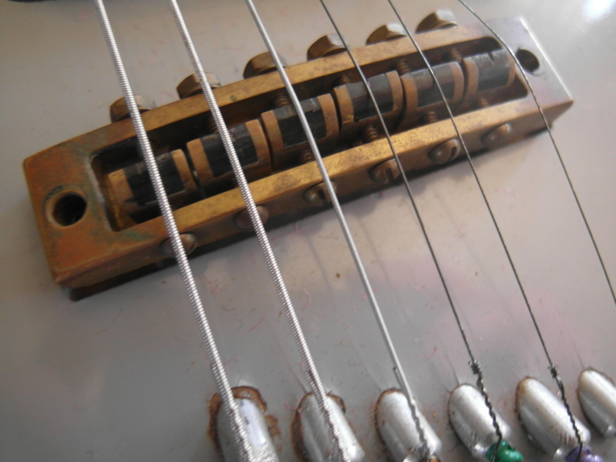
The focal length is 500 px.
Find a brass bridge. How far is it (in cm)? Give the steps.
Location: (275, 145)
Endpoints: (39, 219), (545, 59)
Span in the image = sqrt((545 - 39)^2 + (219 - 59)^2) = 531 px
True span: about 7.6 cm
Depth = focal length * true span / span in the image = 500 * 7.6 / 531 = 7.2 cm
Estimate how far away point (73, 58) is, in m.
0.08
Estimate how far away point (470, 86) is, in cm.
7.9
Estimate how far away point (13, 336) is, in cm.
6.8
